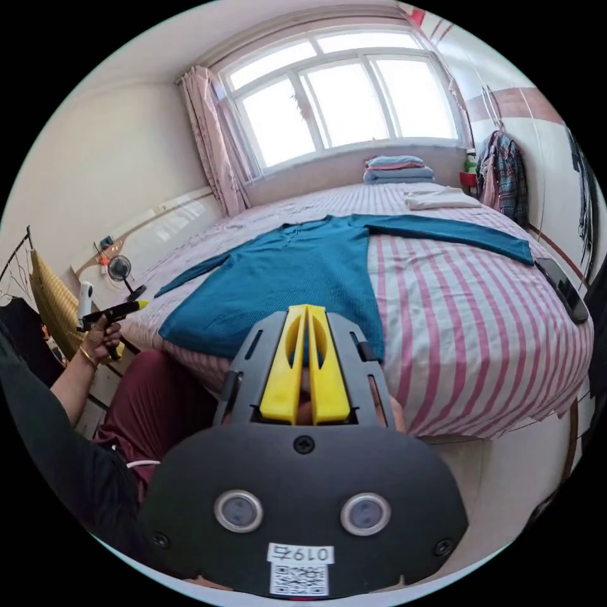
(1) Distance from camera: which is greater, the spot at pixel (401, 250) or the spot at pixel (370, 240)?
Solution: the spot at pixel (370, 240)
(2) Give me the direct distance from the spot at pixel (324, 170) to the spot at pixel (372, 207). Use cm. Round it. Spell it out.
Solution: two hundred centimetres
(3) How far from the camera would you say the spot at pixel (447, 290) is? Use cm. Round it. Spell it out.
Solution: thirty-four centimetres
